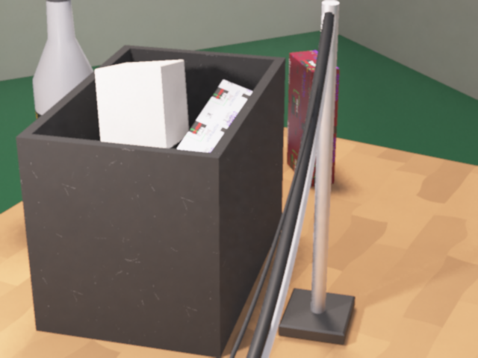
- Let me know the depth of point <19, 222>.
- Around 49.4 inches.
- Nearer to camera: point <1, 171>, or the box at pixel <143, 103>?
- The box at pixel <143, 103>, it seems.
- Looking at this photo, what's the depth of point <249, 334>?
- Roughly 40.5 inches.
